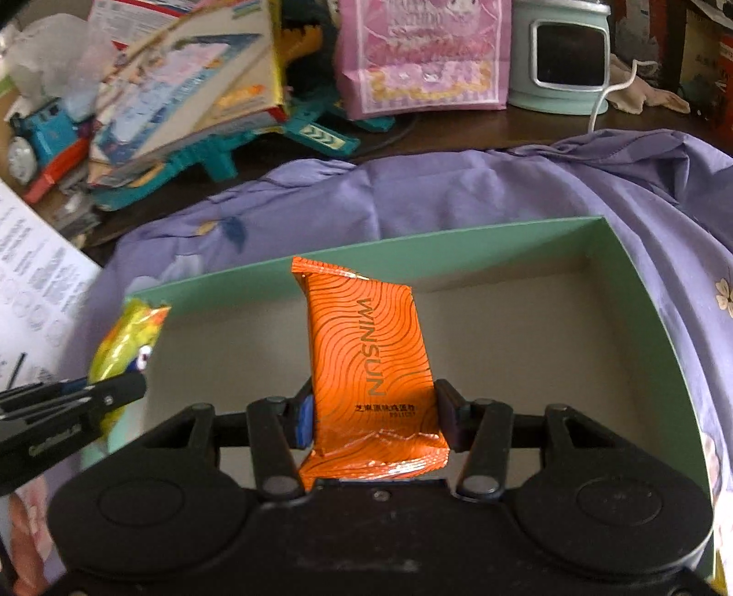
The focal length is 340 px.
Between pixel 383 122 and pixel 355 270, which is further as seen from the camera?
pixel 383 122

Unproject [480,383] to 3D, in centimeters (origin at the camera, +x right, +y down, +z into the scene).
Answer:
(6.3, 5.0, 20.1)

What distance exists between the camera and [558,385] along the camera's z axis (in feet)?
0.617

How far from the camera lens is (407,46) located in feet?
0.946

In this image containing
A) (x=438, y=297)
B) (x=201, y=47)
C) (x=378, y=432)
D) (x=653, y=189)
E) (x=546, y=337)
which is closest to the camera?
(x=378, y=432)

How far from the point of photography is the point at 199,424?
0.246ft

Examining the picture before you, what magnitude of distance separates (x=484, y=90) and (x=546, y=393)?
36.7 cm

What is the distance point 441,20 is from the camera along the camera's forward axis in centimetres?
26.5

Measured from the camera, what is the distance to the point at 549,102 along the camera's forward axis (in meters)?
0.354

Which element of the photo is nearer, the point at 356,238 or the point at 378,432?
the point at 378,432

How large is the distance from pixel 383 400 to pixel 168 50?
0.524 metres

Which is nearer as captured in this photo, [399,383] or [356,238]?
[399,383]

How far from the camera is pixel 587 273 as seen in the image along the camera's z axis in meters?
0.222

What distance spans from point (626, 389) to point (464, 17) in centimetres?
38.6

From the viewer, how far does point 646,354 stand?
0.154 m

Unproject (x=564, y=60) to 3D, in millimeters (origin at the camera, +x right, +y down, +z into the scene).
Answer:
(236, -309, 302)

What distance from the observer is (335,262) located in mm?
219

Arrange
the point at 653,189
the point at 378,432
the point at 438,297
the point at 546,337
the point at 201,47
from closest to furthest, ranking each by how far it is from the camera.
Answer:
the point at 378,432
the point at 546,337
the point at 438,297
the point at 653,189
the point at 201,47

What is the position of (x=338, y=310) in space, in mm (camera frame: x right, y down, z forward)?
(-16, 3, 135)

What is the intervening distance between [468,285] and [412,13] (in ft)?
0.932

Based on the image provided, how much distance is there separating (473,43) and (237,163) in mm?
339

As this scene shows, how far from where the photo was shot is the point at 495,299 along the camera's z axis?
0.232 metres

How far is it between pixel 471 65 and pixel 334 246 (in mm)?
281
